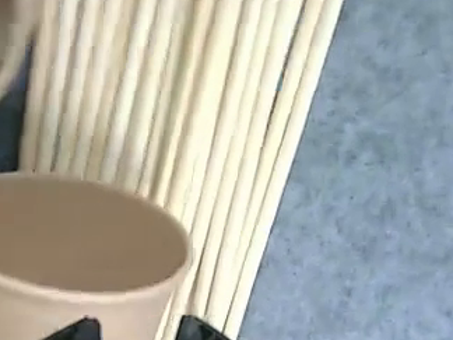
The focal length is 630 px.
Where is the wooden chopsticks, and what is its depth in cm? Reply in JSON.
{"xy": [238, 73], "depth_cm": 20.5}
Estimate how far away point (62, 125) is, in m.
0.212
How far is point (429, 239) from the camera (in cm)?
23.4
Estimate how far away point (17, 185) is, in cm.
19.8
